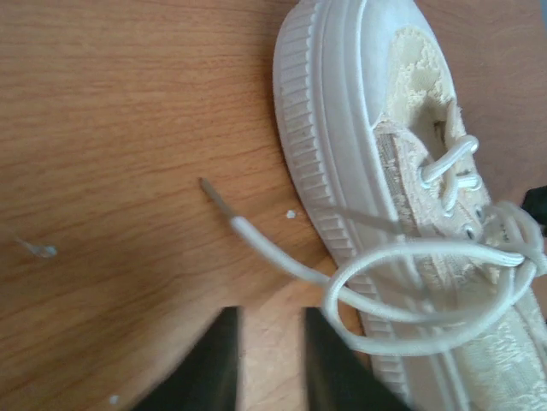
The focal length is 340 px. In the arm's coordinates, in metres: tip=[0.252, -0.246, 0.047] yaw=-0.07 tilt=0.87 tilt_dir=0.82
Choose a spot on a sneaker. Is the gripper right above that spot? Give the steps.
Sneaker: at (439, 265)
Going straight down, the gripper lands at: (212, 315)
Error right in the image ≈ 0.066 m
Error up in the image ≈ 0.019 m
Image right, in the arm's axes = (cos(yaw), sin(yaw)) = (cos(-0.07), sin(-0.07)) = (0.998, -0.070)
Image up, in the arm's axes = (-sin(yaw), cos(yaw)) = (0.070, 0.998)
Move = error right × image right + error up × image up = 0.066 × (0.998, -0.070) + 0.019 × (0.070, 0.998) = (0.067, 0.014) m
New position = tip + move = (0.252, -0.246) + (0.067, 0.014) = (0.319, -0.232) m
Distance to move = √(0.067² + 0.014²) = 0.068 m
Lined up (within 0.02 m)? 0.068 ≥ 0.02, so no
